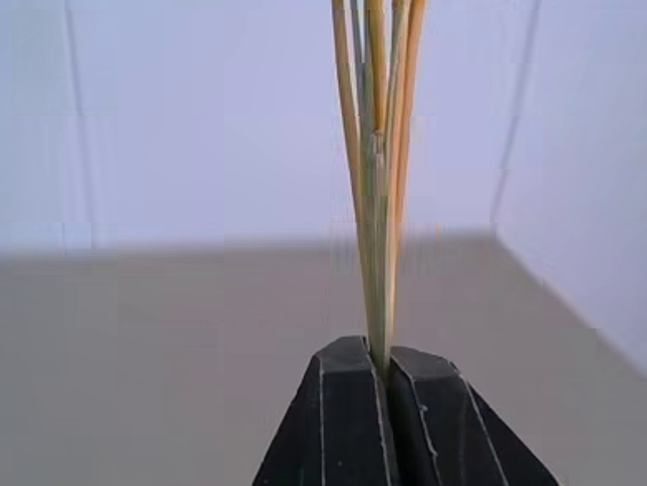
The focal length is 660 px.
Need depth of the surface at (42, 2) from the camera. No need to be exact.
53 cm, roughly.
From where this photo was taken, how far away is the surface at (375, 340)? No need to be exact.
The surface at (375, 340) sits about 9 cm away.
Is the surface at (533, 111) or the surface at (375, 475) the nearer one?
That's the surface at (375, 475).
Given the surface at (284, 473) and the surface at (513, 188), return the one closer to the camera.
The surface at (284, 473) sits closer.
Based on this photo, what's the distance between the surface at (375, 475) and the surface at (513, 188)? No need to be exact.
roughly 70 cm
